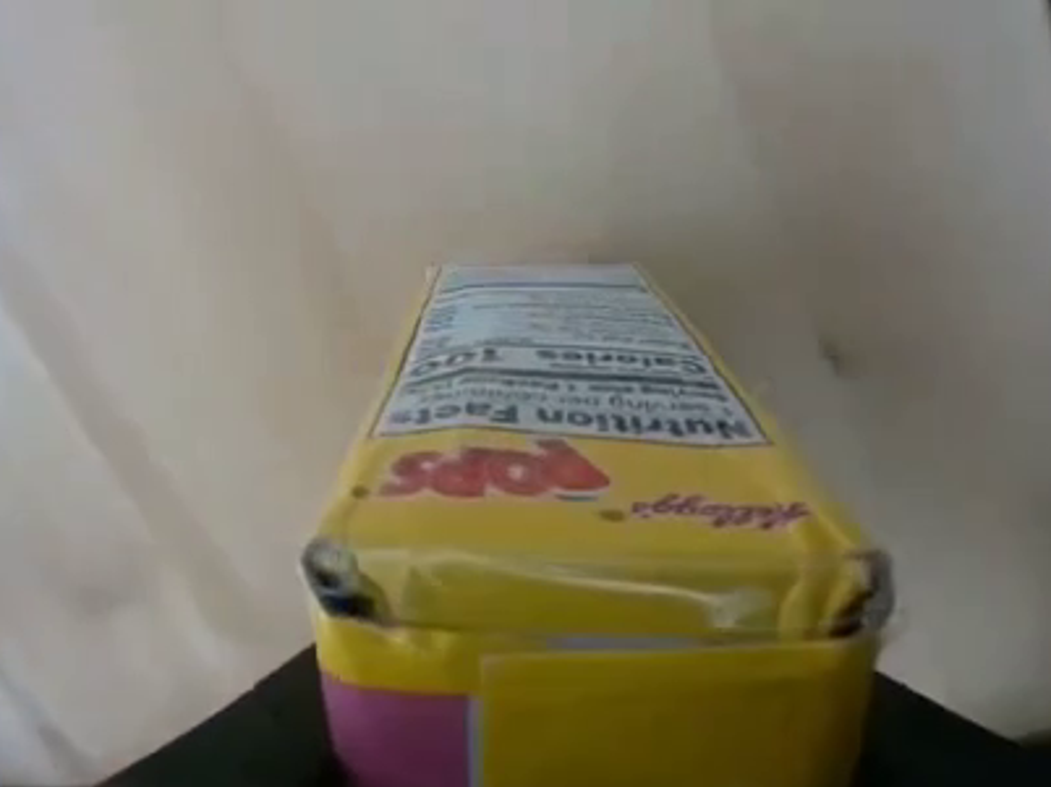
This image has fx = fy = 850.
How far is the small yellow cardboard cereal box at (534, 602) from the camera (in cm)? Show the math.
Physical span ≈ 4.0 cm
Opposite edges: (317, 602), (892, 602)
Span in the image = 892 - 317 = 575 px
Depth = focal length · physical span / span in the image = 850 · 4.0 / 575 = 5.9 cm
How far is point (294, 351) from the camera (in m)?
0.199
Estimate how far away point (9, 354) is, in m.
0.215
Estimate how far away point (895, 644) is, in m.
0.198
